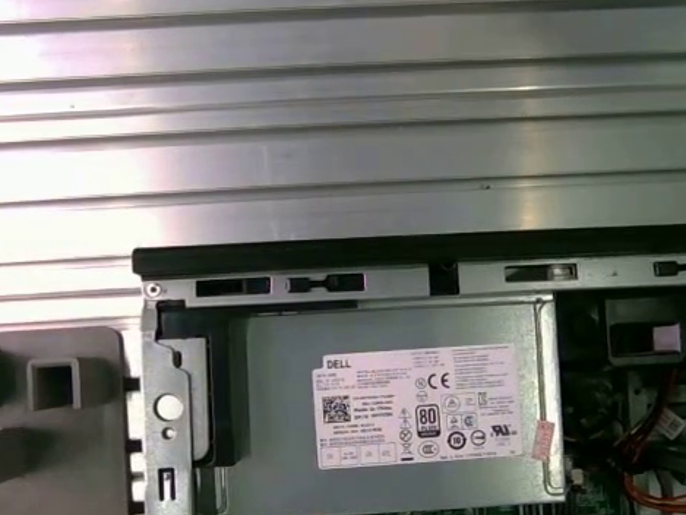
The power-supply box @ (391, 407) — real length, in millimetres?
117
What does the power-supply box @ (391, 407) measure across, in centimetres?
7.6
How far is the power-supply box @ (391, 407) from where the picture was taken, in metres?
0.216
